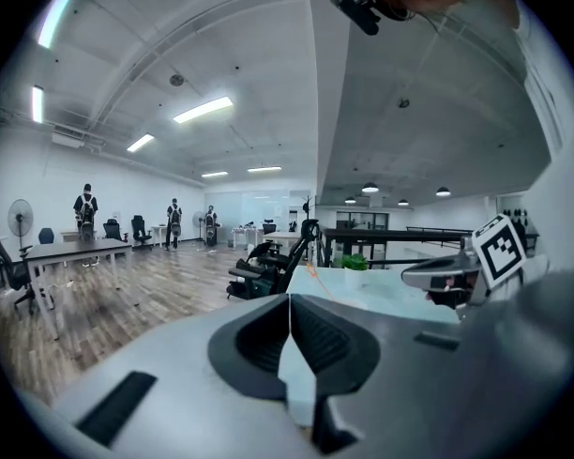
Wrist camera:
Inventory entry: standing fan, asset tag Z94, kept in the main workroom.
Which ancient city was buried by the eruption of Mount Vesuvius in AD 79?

Pompeii was buried by that eruption.

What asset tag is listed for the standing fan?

The standing fan's asset tag is Z94.

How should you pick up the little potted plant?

I should grip it gently by the pot and keep it upright, without squeezing the leaves.

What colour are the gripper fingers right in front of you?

Black.

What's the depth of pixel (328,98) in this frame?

I'd say 3.1 feet.

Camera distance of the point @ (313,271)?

Looks like 2.8 feet.

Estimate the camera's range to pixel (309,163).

It's 17.0 feet away.

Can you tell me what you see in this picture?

I see a large, bright room with desks, office chairs, a standing fan and some dark upright figures, with my gripper in the foreground.

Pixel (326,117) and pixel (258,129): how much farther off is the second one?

Pixel (258,129) is 7.3 feet farther back.

